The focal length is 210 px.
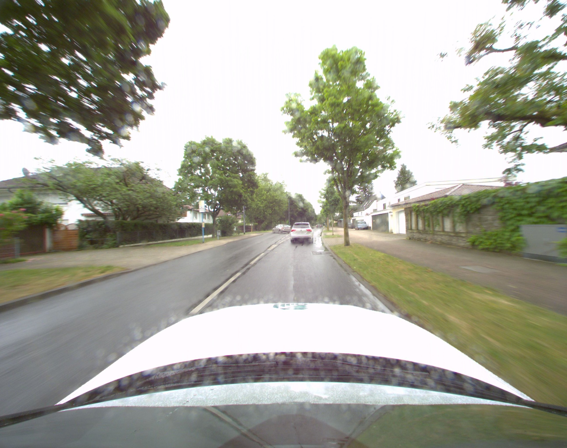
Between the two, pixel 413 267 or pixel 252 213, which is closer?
pixel 413 267

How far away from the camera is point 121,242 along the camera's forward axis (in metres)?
15.6

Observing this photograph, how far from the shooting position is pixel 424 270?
5698mm

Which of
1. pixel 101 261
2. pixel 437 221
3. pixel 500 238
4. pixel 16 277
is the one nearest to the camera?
pixel 16 277

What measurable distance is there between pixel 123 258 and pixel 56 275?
11.0ft

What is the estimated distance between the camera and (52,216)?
1524 centimetres

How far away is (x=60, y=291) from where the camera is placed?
15.5ft

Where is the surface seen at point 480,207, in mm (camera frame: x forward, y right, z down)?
(8156, 7425, -584)

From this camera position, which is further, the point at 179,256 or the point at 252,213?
the point at 252,213

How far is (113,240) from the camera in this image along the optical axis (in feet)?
51.1

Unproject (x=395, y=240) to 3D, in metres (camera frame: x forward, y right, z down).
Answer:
(13.26, 6.77, 1.13)

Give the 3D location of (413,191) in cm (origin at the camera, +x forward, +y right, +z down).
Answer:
(3258, 1940, -475)

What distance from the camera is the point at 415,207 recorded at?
1269 cm

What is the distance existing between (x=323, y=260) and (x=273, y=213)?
44652 millimetres

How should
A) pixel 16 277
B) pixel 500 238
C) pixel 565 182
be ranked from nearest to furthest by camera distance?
pixel 565 182
pixel 16 277
pixel 500 238

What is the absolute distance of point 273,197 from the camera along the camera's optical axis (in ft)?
166

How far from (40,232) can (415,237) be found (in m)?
25.3

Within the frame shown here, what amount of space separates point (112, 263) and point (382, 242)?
1352 centimetres

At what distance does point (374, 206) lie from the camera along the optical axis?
220ft

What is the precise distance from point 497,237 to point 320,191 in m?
30.7

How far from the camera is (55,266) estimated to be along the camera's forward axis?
25.9 feet

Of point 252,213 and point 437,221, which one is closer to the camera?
point 437,221

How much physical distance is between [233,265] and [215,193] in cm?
1755
